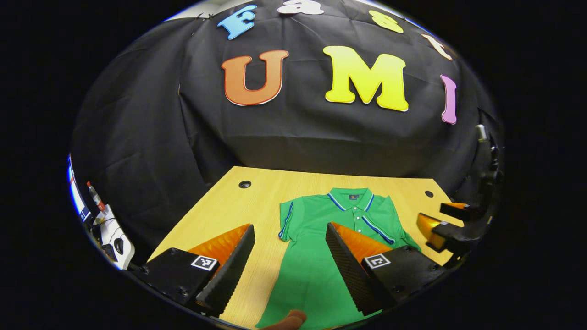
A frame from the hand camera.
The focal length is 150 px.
Which has more distance from the camera: point (278, 198) or point (291, 262)? Answer in JSON.
Answer:
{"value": "point (278, 198)"}
how far away is point (390, 97) from point (364, 153)
Use mm. Answer in JSON.
Answer:
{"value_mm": 293}
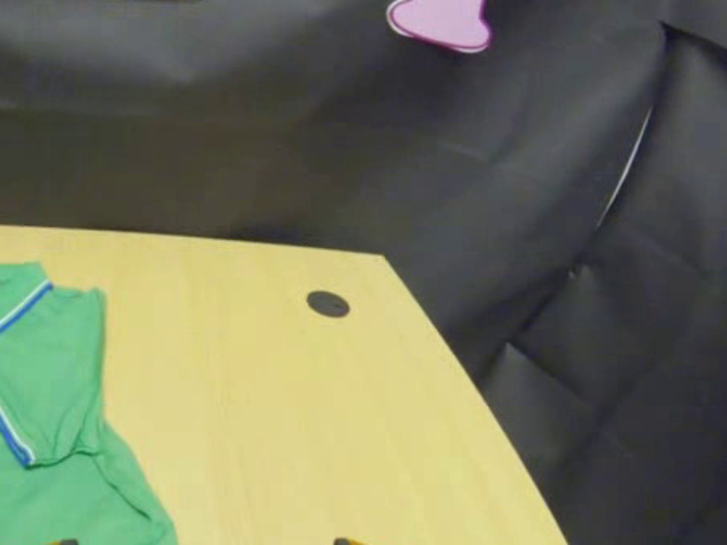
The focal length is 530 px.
Which has more distance from the camera: point (223, 360) or point (92, 178)? Answer in JSON.
Answer:
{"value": "point (92, 178)"}
how far away is point (23, 94) from point (423, 366)
Use mm. Answer in JSON.
Answer:
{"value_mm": 585}
